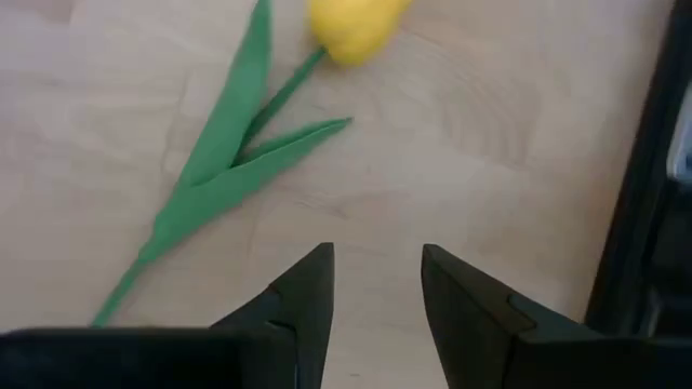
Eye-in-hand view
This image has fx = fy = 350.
Do you know how far the fingertips are from the yellow tulip at (354,25)? Answer in a sentence. -> It measures 8.9 cm.
